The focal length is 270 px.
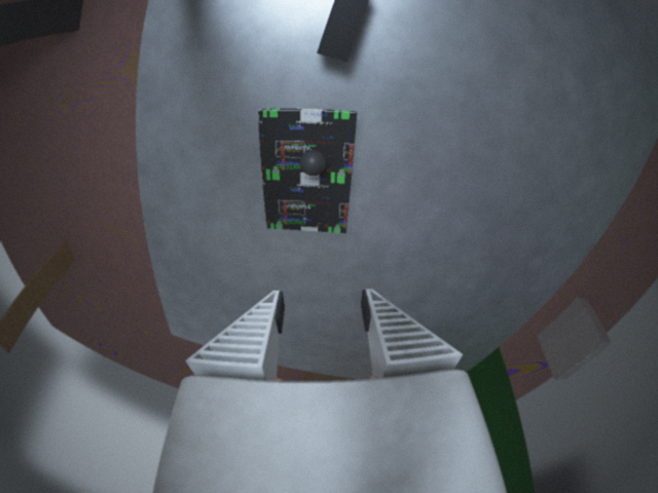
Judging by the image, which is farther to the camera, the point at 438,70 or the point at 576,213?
the point at 576,213

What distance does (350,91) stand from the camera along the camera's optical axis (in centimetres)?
37.9

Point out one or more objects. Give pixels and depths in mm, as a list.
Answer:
- ball [313,162]: 397 mm
- book [286,178]: 460 mm
- block [341,29]: 281 mm

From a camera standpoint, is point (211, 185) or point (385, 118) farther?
point (211, 185)

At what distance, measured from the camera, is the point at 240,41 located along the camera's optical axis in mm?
327

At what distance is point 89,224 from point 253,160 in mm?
2080

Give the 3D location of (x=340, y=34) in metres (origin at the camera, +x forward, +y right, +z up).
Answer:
(0.286, 0.016, 0.286)

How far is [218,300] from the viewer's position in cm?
71.6

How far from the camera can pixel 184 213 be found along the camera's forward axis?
0.537 metres

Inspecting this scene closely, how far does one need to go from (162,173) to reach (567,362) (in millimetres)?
3092

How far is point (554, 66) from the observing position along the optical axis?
288 millimetres

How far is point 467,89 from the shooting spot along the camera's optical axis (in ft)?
1.161

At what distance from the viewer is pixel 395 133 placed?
0.416 metres

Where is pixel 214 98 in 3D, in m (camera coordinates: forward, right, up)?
(0.386, -0.196, 0.254)

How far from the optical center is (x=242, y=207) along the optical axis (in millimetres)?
524

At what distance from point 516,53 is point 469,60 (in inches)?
3.86

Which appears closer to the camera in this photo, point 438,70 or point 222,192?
point 438,70

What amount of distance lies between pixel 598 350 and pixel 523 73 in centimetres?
268.1
